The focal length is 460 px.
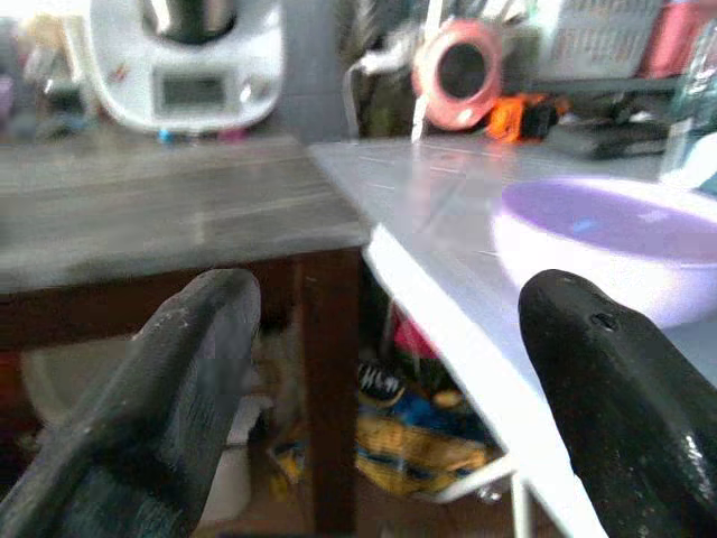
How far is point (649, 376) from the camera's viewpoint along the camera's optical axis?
0.06m

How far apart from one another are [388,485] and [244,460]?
269mm

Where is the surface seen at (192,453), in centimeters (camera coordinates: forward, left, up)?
(6.6, 2.4, -2.7)

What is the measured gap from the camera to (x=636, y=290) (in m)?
0.21

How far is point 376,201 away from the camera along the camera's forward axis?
0.50m

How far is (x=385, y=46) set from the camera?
30.94 inches

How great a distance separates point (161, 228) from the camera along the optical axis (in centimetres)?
43.3

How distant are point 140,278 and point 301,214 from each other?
0.17m

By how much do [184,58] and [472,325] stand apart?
648 mm

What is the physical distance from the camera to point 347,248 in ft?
1.36

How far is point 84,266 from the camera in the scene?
36.5 cm

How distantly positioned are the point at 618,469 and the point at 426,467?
0.79 metres

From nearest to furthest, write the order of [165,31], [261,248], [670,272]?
[670,272]
[261,248]
[165,31]

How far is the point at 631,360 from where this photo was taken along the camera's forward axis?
0.216ft

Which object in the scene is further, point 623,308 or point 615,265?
point 615,265

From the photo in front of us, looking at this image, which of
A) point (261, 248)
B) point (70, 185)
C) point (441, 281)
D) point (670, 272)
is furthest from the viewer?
point (70, 185)

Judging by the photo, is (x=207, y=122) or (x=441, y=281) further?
(x=207, y=122)

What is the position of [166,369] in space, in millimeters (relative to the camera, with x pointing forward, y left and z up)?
(62, 27, -14)

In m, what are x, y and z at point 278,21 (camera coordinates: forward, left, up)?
(0.731, 0.132, 0.398)

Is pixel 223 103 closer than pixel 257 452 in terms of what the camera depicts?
Yes

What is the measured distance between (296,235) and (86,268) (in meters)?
0.17

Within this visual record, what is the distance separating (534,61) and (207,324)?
83.6 cm

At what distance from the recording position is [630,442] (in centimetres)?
6.4
